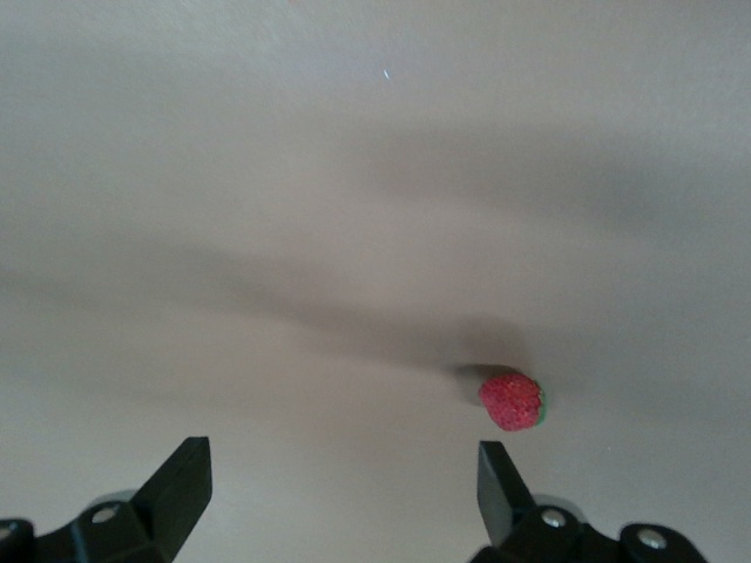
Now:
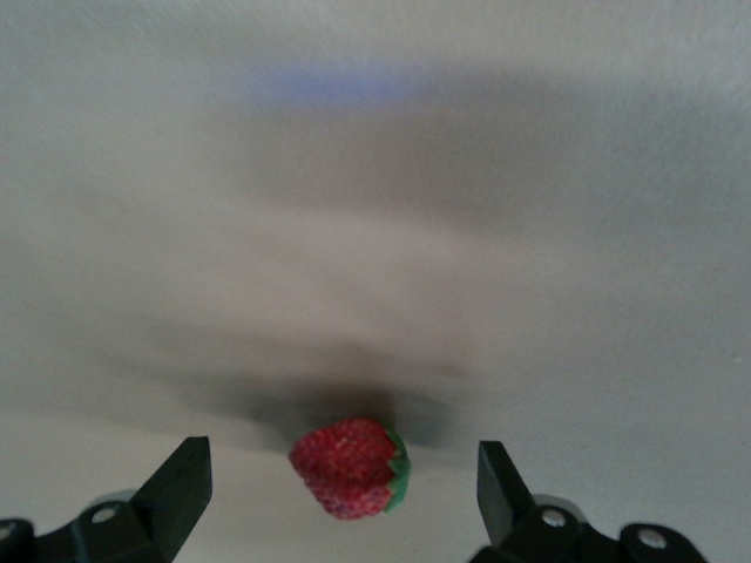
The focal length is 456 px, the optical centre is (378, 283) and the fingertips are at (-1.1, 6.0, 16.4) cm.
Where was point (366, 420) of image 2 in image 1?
[520, 373]
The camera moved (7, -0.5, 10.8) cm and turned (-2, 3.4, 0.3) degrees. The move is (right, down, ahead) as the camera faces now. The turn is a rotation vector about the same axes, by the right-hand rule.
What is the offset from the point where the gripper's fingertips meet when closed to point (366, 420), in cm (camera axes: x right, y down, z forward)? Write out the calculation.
Same point in image 1: (520, 373)
Lens distortion: small
With the camera's turn undone = (520, 373) rotated by (2, -3.4, -0.3) degrees = (490, 355)
Parallax in x = 490 - 366 = 124 px
Pixels from centre = 490 - 378 = 112 px
Depth = (focal length * move right - pixels from centre * move ahead) / parallax = (456 * 7 - 112 * 10.8) / 124 = (3192 - 1209.6) / 124 = 1982.4 / 124 = 16.0 cm
Right of the camera = (x - centre x) * depth / focal length = (366 - 378) * 16.0 / 456 = -0.4 cm
Down from the camera = (y - centre y) * depth / focal length = (420 - 283) * 16.0 / 456 = 4.8 cm
From the fingertips = (right, down, depth) - fingertips = (-0.4, 4.8, 16.0) - (-1.1, 6.0, 16.4) = (0.7, -1.2, -0.4) cm
Between the fingers? maybe
